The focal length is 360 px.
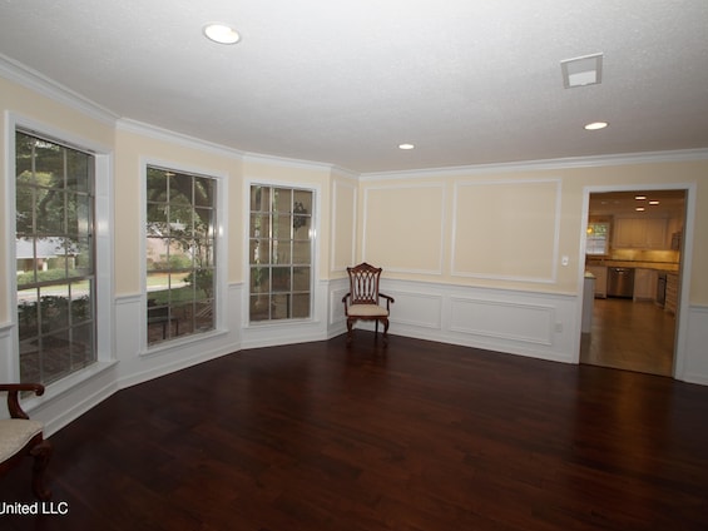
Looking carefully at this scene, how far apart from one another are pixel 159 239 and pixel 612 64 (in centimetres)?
393

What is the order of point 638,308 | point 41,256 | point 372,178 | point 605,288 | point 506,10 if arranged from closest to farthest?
point 506,10
point 41,256
point 372,178
point 638,308
point 605,288

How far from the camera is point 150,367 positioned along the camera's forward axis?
3.62 meters

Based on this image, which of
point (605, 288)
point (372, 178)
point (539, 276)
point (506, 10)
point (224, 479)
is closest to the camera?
point (506, 10)

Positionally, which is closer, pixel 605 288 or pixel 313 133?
pixel 313 133

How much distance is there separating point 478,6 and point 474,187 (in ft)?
11.2

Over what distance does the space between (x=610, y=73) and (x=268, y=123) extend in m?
2.54

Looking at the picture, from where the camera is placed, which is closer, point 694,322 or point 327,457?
point 327,457

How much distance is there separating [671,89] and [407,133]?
189 cm

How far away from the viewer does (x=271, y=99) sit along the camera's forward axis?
105 inches

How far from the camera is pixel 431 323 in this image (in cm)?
515

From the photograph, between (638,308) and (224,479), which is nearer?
(224,479)

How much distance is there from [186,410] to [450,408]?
2.21 m

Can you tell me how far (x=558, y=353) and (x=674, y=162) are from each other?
242 cm

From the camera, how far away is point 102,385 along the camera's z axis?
314cm

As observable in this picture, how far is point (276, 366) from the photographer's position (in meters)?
4.01

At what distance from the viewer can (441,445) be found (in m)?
2.53

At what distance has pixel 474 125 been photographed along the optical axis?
311cm

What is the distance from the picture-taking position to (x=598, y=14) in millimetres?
1583

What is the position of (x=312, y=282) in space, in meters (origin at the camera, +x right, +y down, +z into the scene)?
(-0.57, 0.24, 5.02)

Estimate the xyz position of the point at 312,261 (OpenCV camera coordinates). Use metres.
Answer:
(-0.57, -0.06, 5.02)

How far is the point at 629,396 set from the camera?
3.36 metres

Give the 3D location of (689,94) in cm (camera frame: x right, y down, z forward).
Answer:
(220, -112, 232)
